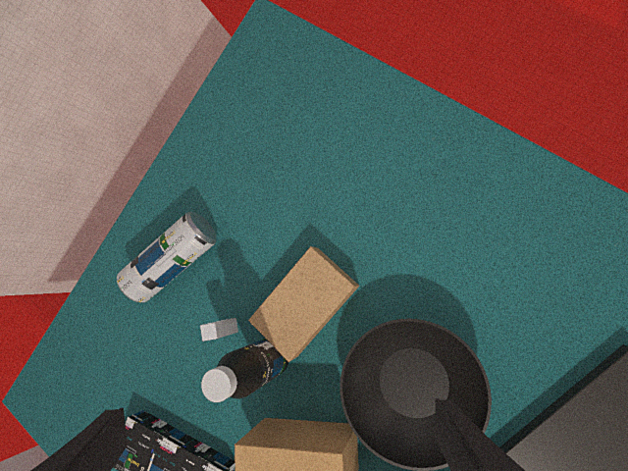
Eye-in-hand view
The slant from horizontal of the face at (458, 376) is 42 degrees.
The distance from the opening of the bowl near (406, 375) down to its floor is 4.1 cm.
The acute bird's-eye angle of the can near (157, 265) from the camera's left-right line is 37 degrees.
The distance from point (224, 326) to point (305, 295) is 11.0 cm.
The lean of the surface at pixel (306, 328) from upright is 90 degrees.
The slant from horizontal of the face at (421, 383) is 0 degrees.
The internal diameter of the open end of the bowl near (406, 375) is 14.5 cm.
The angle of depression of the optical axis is 73 degrees.
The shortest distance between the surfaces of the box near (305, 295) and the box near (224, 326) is 3.2 cm.
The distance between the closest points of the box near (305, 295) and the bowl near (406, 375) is 4.5 cm.
